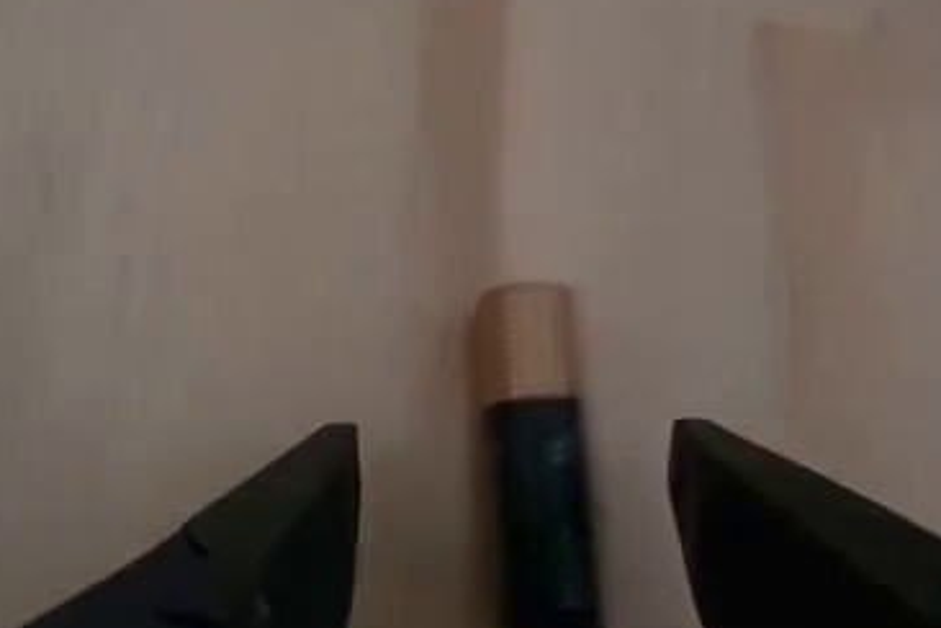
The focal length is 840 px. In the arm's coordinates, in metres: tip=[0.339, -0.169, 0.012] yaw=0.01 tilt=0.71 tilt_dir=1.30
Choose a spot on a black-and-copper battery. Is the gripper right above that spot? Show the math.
Black-and-copper battery: pixel (536, 469)
Going straight down, the gripper lands at: (517, 459)
Gap right in the picture: about 0.002 m
Gap up in the picture: about -0.001 m
Picture right, in the arm's axes = (cos(yaw), sin(yaw)) = (cos(0.01), sin(0.01)) = (1.000, 0.010)
Picture up, in the arm's axes = (-sin(yaw), cos(yaw)) = (-0.010, 1.000)
Move = gap right * picture right + gap up * picture up = 0.002 * (1.000, 0.010) + (-0.001) * (-0.010, 1.000) = (0.002, -0.001) m
Goal = tip + move = (0.339, -0.169) + (0.002, -0.001) = (0.341, -0.170) m
Distance to move = sqrt(0.002^2 + (-0.001)^2) = 0.002 m
Lined up (within 0.02 m)? 0.002 < 0.02, so yes
